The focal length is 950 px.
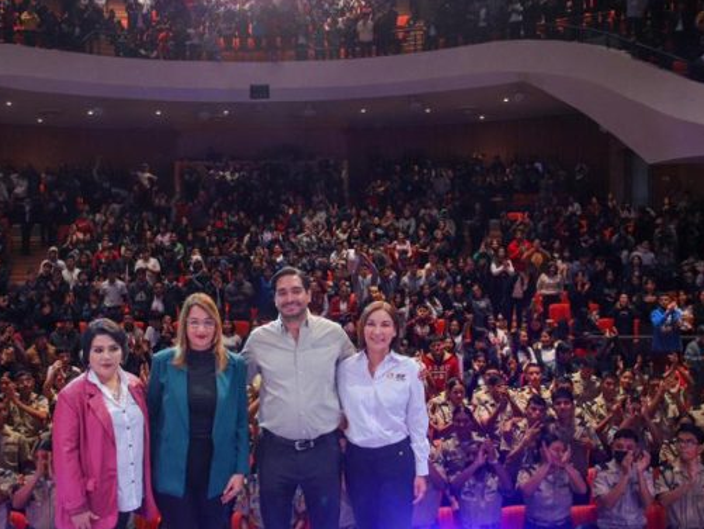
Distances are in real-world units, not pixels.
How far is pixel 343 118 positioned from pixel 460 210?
6.12 m

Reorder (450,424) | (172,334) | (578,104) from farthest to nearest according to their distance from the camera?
(578,104), (172,334), (450,424)

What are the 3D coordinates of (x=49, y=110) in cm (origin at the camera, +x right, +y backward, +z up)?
(-617, -1902, 315)

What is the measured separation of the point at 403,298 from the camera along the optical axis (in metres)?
12.3

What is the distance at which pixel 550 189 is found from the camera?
18.0m

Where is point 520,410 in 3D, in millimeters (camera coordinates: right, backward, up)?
(1346, -7685, -1166)

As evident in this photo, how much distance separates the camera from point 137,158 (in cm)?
2309

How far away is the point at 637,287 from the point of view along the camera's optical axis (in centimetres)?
1235

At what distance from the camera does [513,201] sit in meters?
18.1

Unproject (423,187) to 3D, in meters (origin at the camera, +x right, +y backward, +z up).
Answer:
(1.41, -18.99, 1.52)

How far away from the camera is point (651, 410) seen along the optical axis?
25.6 feet

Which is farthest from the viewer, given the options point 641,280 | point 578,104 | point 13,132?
point 13,132

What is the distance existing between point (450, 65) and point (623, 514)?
1230cm

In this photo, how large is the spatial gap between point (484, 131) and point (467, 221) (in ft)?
20.4

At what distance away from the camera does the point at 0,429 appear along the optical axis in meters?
6.43

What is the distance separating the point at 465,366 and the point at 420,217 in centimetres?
649

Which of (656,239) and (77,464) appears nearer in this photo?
(77,464)

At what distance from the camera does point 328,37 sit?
17592 millimetres

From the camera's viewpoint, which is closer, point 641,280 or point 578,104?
point 641,280

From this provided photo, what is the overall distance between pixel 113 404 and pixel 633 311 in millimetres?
9189

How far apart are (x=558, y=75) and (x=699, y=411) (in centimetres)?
827

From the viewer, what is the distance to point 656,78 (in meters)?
13.6

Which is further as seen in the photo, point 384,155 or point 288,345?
point 384,155
